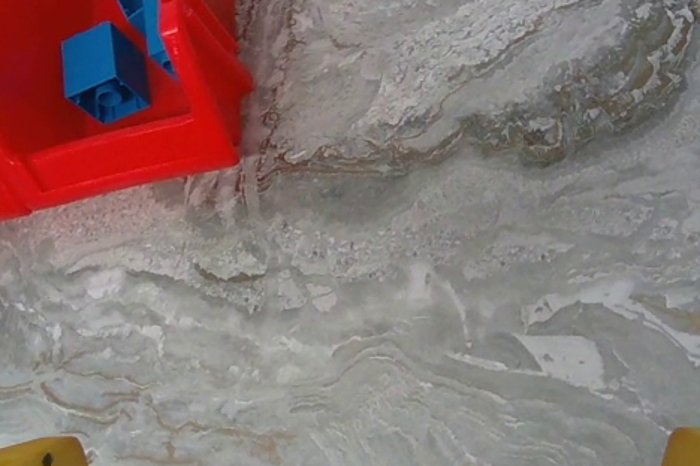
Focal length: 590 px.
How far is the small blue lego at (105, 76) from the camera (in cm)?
30.8
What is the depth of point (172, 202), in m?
0.313
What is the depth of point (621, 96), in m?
0.261
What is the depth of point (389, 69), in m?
0.299
